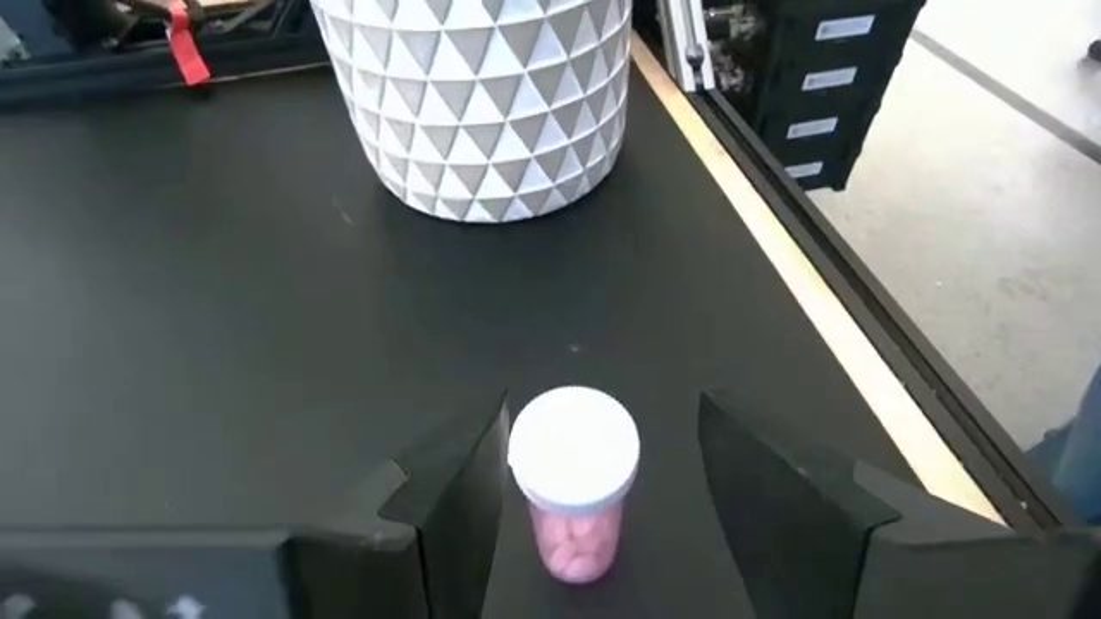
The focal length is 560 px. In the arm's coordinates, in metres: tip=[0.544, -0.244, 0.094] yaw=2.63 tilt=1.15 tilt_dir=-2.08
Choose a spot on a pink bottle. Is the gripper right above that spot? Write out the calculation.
Pink bottle: at (573, 499)
Spot straight below the gripper: (604, 434)
Gap right in the image ≈ -0.006 m
Gap up in the image ≈ -0.011 m
Image right, in the arm's axes = (cos(yaw), sin(yaw)) = (cos(2.63), sin(2.63)) = (-0.872, 0.490)
Image up, in the arm's axes = (-sin(yaw), cos(yaw)) = (-0.490, -0.872)
Move = gap right · image right + gap up · image up = -0.006 · (-0.872, 0.490) + (-0.011) · (-0.490, -0.872) = (0.011, 0.007) m
Goal = tip + move = (0.544, -0.244) + (0.011, 0.007) = (0.555, -0.237) m
Distance to move = √(0.011² + 0.007²) = 0.013 m
Lined up (within 0.02 m)? 0.013 < 0.02, so yes
